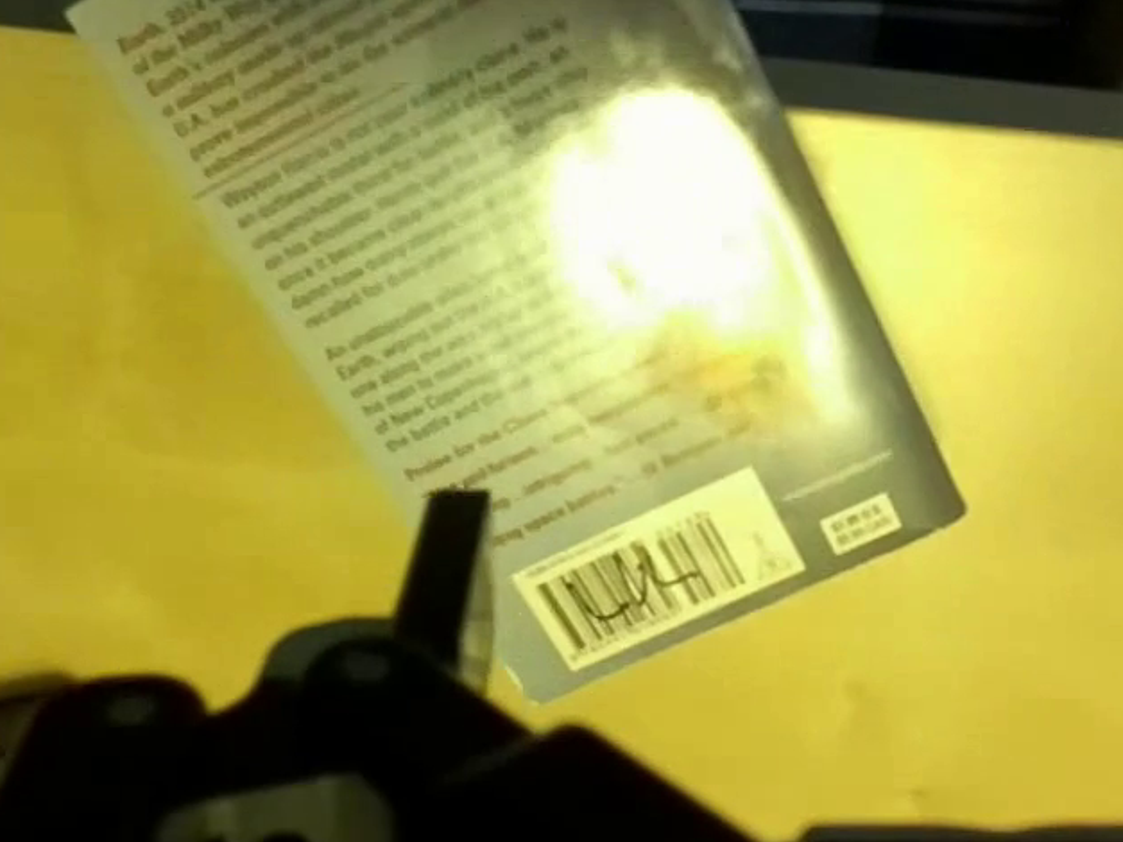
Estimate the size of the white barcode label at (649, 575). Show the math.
True size ≈ 5.8 cm
Edges: (541, 623), (778, 518)
Size in the image = √((778 - 541)² + (623 - 518)²) = 259 px
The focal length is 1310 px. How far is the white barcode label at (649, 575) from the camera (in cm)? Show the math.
Distance from the camera = focal length × true size / size in the image = 1310 × 5.8 / 259 = 29.3 cm
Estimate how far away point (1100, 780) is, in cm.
34.3
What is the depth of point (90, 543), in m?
0.317
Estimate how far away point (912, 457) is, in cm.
27.6
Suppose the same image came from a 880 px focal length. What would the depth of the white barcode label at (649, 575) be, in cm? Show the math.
Distance from the camera = focal length × true size / size in the image = 880 × 5.8 / 259 = 19.7 cm
